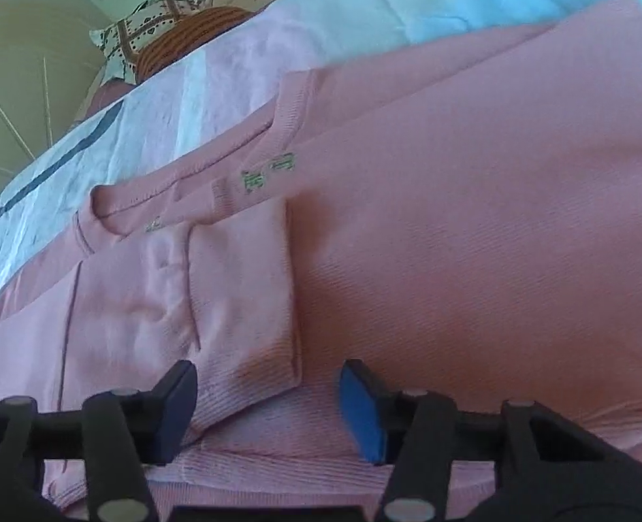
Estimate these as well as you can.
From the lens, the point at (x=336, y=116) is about 244 millimetres away.
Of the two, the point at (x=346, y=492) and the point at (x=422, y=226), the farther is the point at (x=422, y=226).
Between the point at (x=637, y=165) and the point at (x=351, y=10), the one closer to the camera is the point at (x=637, y=165).
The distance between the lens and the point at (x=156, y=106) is 398 millimetres.
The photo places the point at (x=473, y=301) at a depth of 155 millimetres.
